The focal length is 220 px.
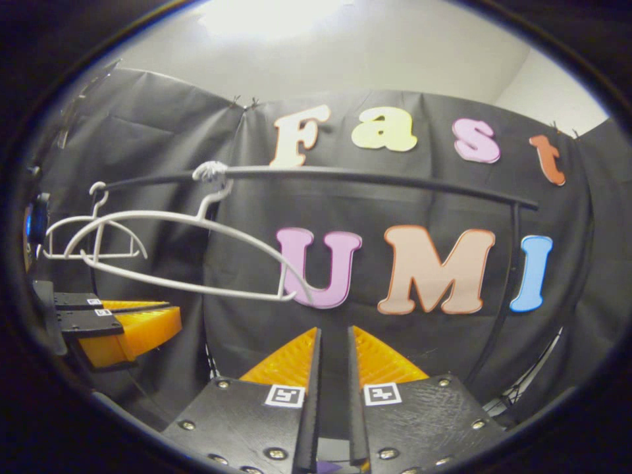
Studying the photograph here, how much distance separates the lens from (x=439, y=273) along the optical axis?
0.509 meters

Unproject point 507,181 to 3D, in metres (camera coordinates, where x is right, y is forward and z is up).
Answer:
(0.642, 0.463, 0.225)

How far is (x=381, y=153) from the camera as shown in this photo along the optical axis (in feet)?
2.133

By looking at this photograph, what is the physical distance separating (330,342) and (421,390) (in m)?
0.638

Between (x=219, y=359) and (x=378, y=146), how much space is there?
3.907 feet

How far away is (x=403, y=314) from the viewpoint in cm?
54.7

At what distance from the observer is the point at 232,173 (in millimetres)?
264

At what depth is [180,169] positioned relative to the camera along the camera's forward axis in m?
0.711

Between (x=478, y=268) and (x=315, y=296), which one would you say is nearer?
(x=478, y=268)

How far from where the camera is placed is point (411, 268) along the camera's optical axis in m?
0.535

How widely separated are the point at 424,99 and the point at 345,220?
0.724 m

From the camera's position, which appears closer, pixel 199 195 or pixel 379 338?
pixel 379 338

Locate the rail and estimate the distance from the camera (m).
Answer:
(371, 176), 0.247 m

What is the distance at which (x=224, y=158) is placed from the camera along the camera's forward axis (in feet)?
2.906

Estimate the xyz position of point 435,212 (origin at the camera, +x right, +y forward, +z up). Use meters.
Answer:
(0.348, 0.540, 0.085)

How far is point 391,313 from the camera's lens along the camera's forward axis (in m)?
0.559

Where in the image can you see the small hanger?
(76, 230)

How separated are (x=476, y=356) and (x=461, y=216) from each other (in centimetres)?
54.2

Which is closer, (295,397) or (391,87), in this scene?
(295,397)
